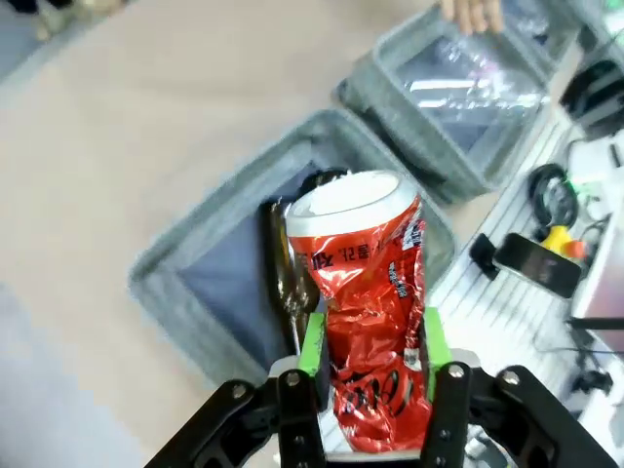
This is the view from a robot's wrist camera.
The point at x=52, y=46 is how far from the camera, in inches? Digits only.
14.1

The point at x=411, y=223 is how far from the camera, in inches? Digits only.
5.1

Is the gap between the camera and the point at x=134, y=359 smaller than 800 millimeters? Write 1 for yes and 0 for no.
1

